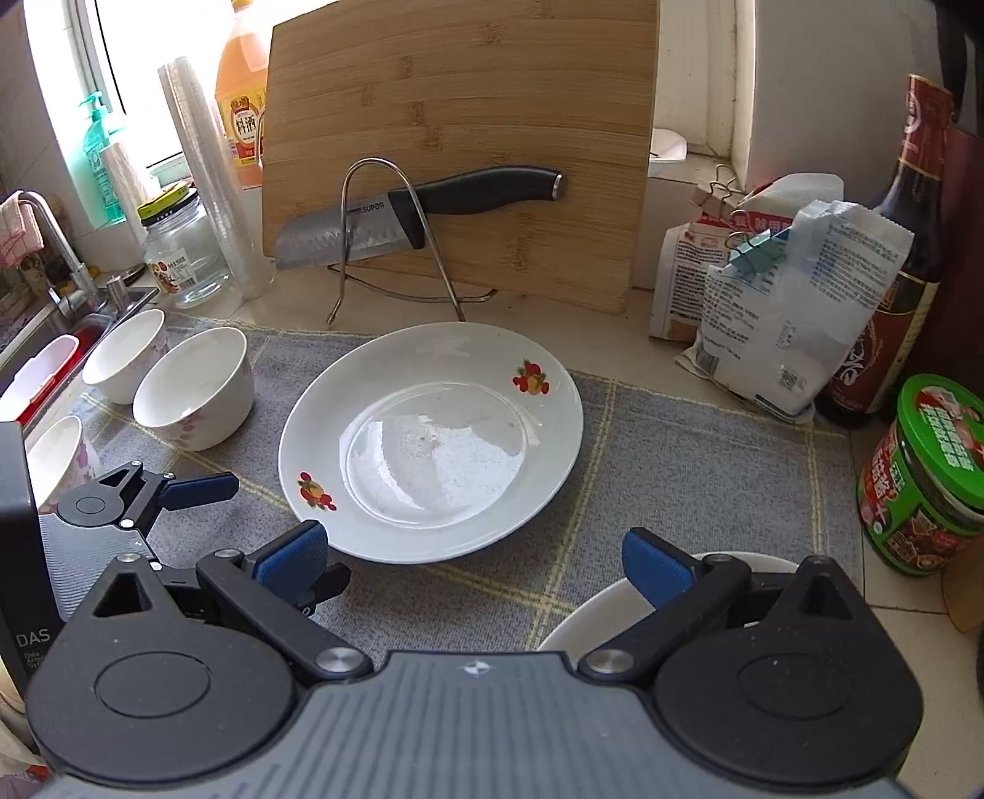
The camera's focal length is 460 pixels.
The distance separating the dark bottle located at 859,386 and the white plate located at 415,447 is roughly 29.9 centimetres.
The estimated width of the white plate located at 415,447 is 17.6 centimetres.
